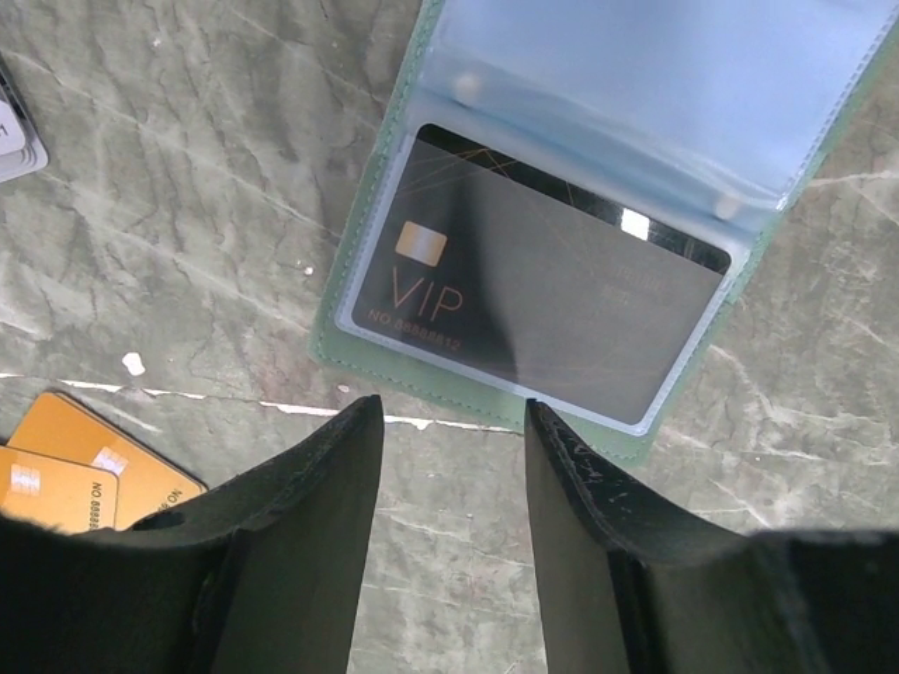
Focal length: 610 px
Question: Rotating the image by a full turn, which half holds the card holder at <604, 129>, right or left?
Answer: right

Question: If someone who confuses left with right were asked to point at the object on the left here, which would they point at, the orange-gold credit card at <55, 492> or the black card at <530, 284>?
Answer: the black card

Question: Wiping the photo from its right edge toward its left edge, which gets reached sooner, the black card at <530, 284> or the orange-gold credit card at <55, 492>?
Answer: the black card

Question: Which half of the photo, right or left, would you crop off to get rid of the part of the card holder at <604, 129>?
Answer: right

